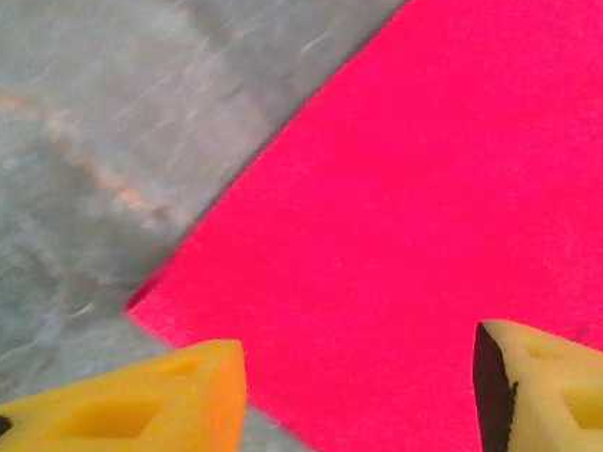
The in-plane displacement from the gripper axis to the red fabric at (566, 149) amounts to 108 mm to the right and 58 mm down.
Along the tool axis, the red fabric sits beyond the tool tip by 195 mm.
